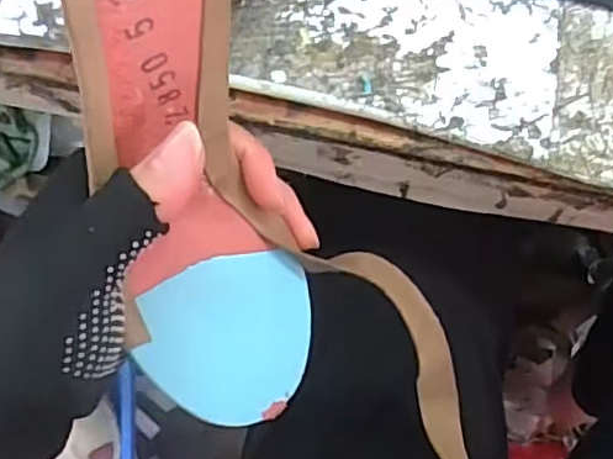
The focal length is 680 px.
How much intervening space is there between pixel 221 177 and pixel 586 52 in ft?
0.68

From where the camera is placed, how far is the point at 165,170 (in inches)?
8.09

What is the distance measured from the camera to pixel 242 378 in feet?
0.90

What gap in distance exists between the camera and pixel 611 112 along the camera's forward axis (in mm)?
329

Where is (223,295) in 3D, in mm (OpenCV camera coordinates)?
(-31, 25, 267)

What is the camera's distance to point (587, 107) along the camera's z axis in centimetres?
33.1

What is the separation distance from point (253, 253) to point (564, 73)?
0.19m

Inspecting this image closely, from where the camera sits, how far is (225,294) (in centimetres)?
26.7

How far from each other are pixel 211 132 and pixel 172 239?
41mm

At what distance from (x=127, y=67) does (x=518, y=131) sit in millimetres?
203

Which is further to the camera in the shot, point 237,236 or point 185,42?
point 237,236

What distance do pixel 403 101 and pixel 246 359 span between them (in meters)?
0.15

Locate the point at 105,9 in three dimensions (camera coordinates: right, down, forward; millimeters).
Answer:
(-56, -62, 199)

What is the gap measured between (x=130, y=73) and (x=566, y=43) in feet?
0.76

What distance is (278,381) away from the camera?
0.926ft

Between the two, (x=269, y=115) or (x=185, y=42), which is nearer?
(x=185, y=42)

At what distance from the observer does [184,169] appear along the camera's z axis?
20.6cm

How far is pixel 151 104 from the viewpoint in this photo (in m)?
0.22

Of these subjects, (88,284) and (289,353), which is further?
(289,353)

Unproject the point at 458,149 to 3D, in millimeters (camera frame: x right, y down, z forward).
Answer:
(76, -40, 335)

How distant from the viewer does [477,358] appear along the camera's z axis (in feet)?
1.50

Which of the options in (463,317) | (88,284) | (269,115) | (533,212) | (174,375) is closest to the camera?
(88,284)

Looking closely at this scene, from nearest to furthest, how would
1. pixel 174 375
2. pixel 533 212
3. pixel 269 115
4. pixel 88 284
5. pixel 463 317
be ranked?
pixel 88 284
pixel 174 375
pixel 269 115
pixel 533 212
pixel 463 317
